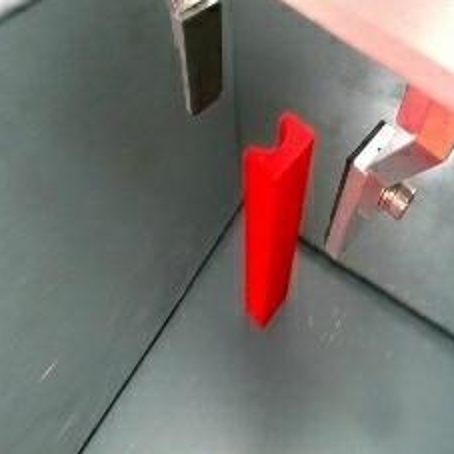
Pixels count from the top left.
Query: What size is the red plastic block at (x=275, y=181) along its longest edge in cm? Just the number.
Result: 14.3
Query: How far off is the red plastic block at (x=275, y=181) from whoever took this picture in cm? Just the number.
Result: 16.7
